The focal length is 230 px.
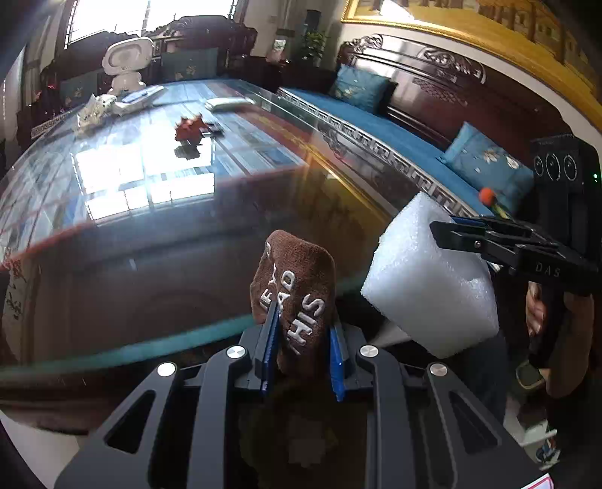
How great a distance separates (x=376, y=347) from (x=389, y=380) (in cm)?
1.9

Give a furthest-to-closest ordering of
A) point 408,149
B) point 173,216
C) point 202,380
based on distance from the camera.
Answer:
1. point 408,149
2. point 173,216
3. point 202,380

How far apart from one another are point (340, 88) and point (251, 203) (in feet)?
5.714

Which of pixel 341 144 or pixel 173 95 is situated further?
pixel 173 95

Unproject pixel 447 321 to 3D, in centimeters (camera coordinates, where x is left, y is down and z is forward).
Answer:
(-7.6, 3.7, 10.0)

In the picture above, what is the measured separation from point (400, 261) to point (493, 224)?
142 mm

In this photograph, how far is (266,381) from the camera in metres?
0.070

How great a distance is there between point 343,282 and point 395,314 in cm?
8.7

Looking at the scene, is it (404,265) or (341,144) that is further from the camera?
(341,144)

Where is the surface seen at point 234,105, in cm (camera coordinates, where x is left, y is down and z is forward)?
(17.4, -37.9, 49.9)

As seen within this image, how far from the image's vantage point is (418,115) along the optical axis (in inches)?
45.82

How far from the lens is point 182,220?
0.668ft

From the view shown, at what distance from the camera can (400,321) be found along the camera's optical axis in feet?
0.358

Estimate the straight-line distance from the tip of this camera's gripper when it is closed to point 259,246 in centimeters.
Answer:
9.0

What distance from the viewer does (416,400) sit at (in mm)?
60

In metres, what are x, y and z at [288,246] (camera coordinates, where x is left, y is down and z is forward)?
(0.007, -0.002, 0.116)

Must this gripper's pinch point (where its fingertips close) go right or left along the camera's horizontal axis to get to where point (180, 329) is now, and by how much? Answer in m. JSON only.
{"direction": "left", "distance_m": 0.082}

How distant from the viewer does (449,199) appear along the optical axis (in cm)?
66.7

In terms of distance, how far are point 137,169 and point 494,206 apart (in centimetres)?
110.6

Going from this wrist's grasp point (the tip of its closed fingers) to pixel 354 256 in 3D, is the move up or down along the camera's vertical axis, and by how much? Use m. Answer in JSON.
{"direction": "up", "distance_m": 0.030}

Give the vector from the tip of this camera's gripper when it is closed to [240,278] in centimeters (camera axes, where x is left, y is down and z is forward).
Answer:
(4.7, -1.4, 4.4)

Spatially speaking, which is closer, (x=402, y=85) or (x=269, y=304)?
(x=269, y=304)

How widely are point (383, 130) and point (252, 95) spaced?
698 millimetres

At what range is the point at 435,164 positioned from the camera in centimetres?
87.9

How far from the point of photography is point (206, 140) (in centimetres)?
34.3

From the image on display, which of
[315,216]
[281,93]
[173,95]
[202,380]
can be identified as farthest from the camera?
[281,93]

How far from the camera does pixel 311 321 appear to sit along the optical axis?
0.325ft
